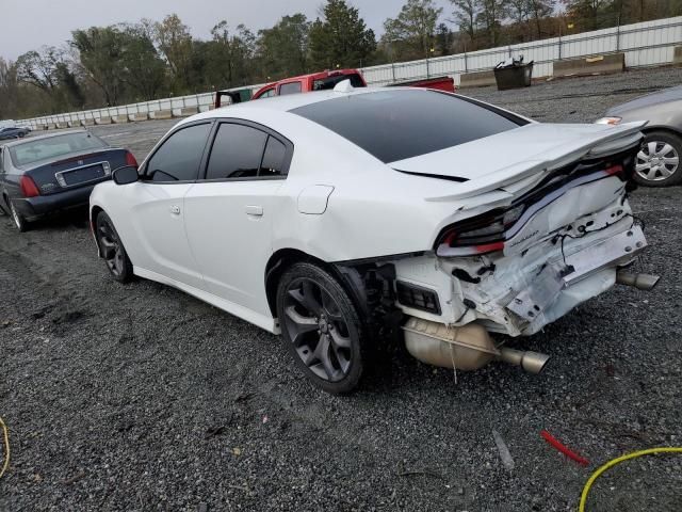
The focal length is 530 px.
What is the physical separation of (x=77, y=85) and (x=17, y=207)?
72867mm

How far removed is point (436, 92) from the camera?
12.8 feet

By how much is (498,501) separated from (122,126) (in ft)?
131

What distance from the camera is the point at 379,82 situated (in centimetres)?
3069

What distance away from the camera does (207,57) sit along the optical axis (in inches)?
2496

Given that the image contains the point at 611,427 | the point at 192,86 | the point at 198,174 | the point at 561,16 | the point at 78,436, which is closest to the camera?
the point at 611,427

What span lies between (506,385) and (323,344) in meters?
1.03

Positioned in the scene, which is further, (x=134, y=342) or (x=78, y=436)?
(x=134, y=342)

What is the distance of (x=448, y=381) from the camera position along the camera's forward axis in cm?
304

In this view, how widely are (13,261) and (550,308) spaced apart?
6.84m

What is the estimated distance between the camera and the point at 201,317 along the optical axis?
4363mm

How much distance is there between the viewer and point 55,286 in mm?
5645

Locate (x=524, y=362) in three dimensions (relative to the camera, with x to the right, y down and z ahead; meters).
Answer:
(0.82, 0.47, 2.39)

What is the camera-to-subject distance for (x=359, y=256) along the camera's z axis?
2.51 meters

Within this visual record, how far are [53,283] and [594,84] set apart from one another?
16826 millimetres

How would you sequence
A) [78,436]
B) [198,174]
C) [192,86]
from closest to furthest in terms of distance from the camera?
[78,436] < [198,174] < [192,86]

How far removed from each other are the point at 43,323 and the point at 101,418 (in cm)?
199

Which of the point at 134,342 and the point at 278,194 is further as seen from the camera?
the point at 134,342

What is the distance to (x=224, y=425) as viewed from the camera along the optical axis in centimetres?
294

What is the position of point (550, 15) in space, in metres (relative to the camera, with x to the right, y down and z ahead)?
(18.30, -21.00, 46.66)

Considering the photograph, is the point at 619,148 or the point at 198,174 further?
the point at 198,174

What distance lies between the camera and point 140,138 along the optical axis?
22.9 meters

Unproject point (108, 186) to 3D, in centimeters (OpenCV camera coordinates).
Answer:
(-218, -65, 499)
